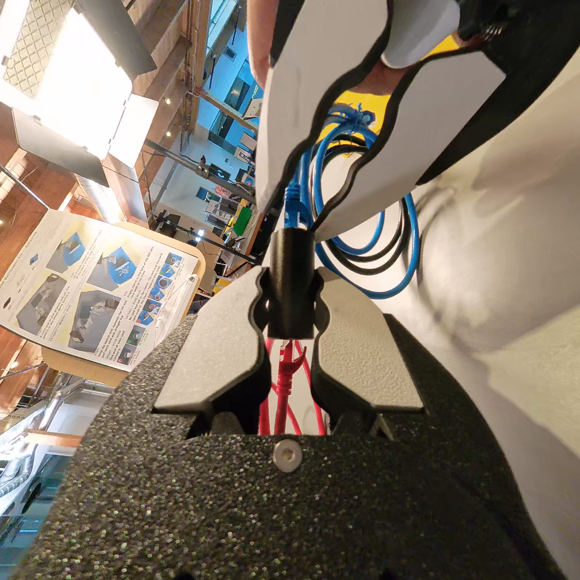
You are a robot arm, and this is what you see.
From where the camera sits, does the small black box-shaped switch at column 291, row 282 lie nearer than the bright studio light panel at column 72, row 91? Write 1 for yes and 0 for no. 1
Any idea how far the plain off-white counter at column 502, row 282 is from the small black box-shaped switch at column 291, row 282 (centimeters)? About 13.9 cm
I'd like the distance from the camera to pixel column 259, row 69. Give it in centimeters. About 11.1 cm
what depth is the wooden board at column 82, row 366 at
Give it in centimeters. About 50.4 cm
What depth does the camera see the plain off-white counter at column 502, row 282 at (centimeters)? About 15.2 cm
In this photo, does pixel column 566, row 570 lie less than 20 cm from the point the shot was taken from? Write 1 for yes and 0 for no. 1
